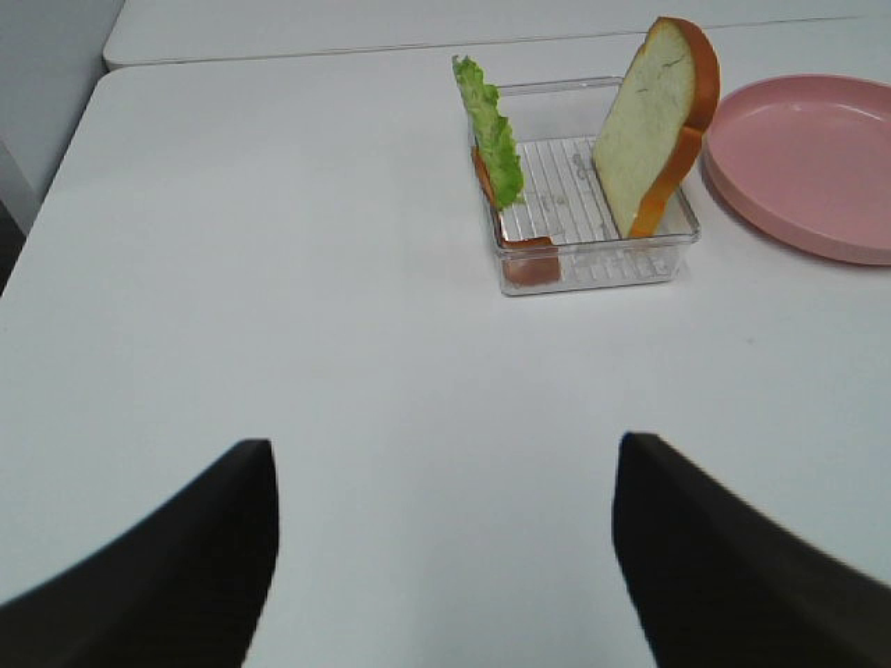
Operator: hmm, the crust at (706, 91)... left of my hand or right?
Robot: Should be right.
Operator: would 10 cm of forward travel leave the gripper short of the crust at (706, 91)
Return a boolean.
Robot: true
